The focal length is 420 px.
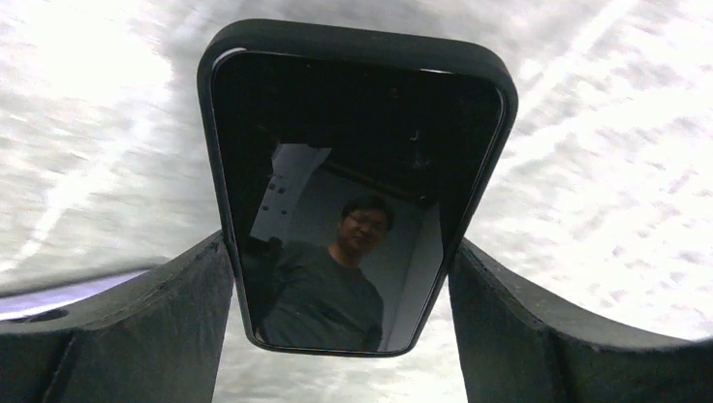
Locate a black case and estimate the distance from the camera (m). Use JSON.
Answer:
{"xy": [356, 40], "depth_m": 0.093}

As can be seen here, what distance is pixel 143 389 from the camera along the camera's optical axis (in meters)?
0.082

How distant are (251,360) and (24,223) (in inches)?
5.93

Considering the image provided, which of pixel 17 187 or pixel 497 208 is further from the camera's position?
pixel 497 208

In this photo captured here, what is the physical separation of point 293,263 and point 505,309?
0.251 ft

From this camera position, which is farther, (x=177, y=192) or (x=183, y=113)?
(x=177, y=192)

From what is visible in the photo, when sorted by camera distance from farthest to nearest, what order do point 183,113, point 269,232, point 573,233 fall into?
1. point 573,233
2. point 183,113
3. point 269,232

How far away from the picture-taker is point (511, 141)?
21.3 centimetres

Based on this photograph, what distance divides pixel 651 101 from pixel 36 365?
0.884 ft

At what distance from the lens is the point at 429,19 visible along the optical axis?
166mm

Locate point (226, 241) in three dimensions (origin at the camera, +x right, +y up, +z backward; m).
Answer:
(-0.040, -0.012, -0.130)

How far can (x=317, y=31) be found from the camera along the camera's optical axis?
93 millimetres

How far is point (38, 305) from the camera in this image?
0.204 m

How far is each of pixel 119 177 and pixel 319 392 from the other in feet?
0.715

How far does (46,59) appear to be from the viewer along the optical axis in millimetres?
143

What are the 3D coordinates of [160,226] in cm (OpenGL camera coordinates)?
(-9.1, -1.1, -19.4)

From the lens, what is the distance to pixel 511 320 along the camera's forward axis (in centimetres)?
8.4

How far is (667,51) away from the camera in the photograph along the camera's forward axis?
0.664ft
